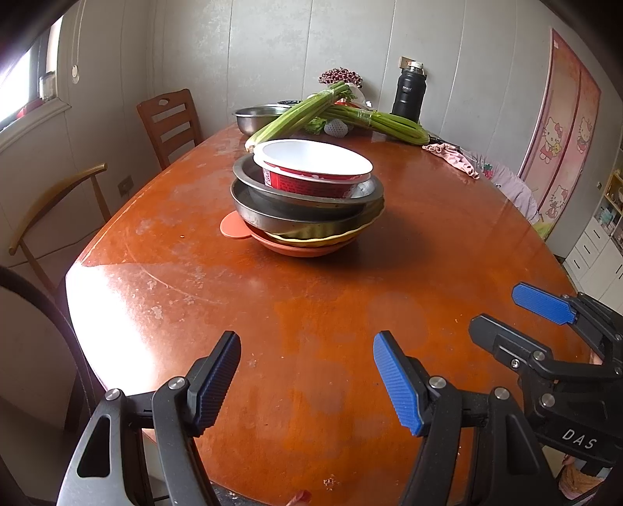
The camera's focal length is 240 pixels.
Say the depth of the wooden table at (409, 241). 26.8 cm.
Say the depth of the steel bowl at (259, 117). 45.6 cm.
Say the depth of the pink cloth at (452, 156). 55.0 cm.
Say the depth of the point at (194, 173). 36.1 cm.
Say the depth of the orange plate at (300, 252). 20.1 cm.
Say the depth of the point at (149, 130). 70.6 cm.
